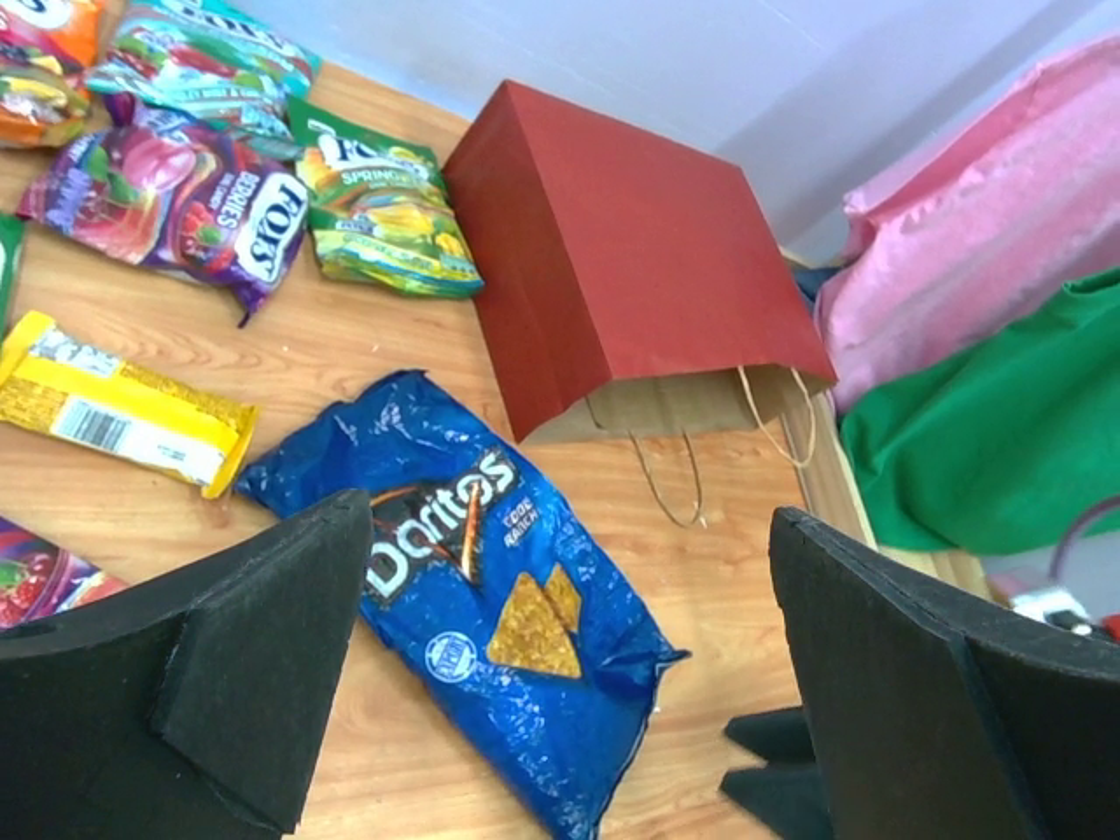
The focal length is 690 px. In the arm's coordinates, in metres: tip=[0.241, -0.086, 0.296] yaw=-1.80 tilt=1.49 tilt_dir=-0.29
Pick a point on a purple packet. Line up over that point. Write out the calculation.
Purple packet: at (161, 191)
Spot straight below the gripper: (252, 719)
Error right in the image ≈ -0.139 m
Error up in the image ≈ 0.274 m
Image right, in the arm's axes = (cos(yaw), sin(yaw)) = (cos(-1.80), sin(-1.80)) = (-0.227, -0.974)
Image up, in the arm's axes = (-sin(yaw), cos(yaw)) = (0.974, -0.227)
Move = error right × image right + error up × image up = -0.139 × (-0.227, -0.974) + 0.274 × (0.974, -0.227) = (0.298, 0.073) m
New position = tip + move = (0.241, -0.086) + (0.298, 0.073) = (0.539, -0.013) m
Length of the move = √(0.298² + 0.073²) = 0.307 m
Lined up to begin with (within 0.02 m)? 0.307 ≥ 0.02, so no
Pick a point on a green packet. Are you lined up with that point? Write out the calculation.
Green packet: at (382, 219)
Spot straight below the gripper: (252, 719)
Error right in the image ≈ -0.009 m (measured parallel to the ground, though from here the point appears right of the landing spot)
Error up in the image ≈ 0.345 m
Image right, in the arm's axes = (cos(yaw), sin(yaw)) = (cos(-1.80), sin(-1.80)) = (-0.227, -0.974)
Image up, in the arm's axes = (-sin(yaw), cos(yaw)) = (0.974, -0.227)
Move = error right × image right + error up × image up = -0.009 × (-0.227, -0.974) + 0.345 × (0.974, -0.227) = (0.338, -0.070) m
New position = tip + move = (0.241, -0.086) + (0.338, -0.070) = (0.579, -0.156) m
Length of the move = √(0.338² + (-0.070)²) = 0.345 m
Lined up (within 0.02 m)? 0.345 ≥ 0.02, so no
